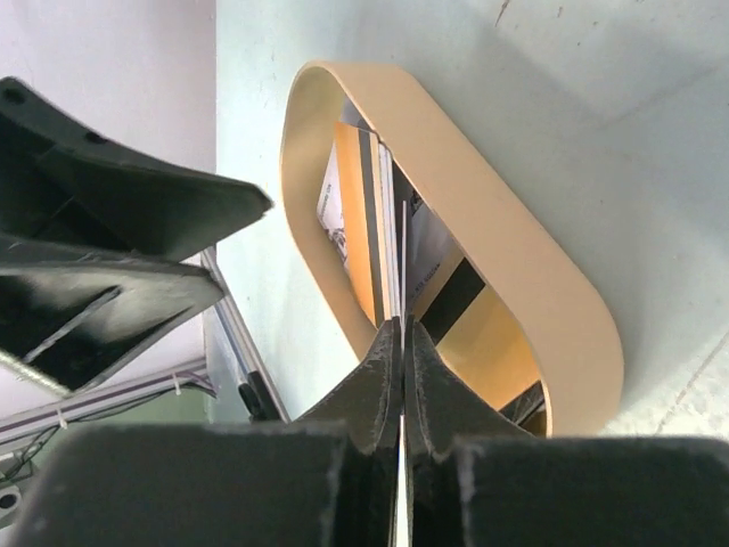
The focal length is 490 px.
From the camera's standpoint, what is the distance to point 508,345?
0.587ft

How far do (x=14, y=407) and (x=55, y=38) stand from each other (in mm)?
548

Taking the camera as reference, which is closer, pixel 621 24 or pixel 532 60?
pixel 621 24

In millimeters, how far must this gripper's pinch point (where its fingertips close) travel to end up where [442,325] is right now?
65

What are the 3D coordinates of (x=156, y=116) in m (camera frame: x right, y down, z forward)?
(-0.214, -0.162, 0.526)

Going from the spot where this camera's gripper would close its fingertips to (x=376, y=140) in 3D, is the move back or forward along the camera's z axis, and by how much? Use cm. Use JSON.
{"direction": "forward", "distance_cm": 3.2}

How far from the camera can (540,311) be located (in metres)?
0.136

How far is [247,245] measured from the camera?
1.648 ft

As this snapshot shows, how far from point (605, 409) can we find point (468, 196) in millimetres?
79

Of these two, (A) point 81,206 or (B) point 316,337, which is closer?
(A) point 81,206

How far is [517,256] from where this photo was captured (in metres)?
0.148

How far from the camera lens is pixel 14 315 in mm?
193

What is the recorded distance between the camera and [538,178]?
0.168 metres

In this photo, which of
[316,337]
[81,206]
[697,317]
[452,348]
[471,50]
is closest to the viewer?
[697,317]

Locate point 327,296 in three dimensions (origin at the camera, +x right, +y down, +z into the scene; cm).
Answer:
(-1.8, 1.2, 24.5)

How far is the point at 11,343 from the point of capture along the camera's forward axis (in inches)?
7.53

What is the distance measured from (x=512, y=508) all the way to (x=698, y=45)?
0.441 ft

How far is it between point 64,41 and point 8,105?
0.286m

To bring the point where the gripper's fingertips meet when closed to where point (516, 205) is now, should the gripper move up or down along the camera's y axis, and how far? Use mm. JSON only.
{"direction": "up", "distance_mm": 41}

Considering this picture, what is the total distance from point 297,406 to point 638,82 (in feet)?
1.367

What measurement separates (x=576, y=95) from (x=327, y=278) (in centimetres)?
14.7

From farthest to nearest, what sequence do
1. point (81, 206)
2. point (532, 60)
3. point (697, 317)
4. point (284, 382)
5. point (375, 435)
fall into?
point (284, 382) → point (81, 206) → point (532, 60) → point (697, 317) → point (375, 435)

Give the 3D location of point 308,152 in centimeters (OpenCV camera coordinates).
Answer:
(-2.8, -6.2, 25.3)

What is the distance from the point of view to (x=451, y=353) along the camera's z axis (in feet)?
0.694

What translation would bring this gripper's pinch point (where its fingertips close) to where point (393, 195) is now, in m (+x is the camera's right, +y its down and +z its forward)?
(-0.001, -0.045, 0.030)

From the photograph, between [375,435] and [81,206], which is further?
[81,206]

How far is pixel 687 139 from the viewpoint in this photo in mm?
122
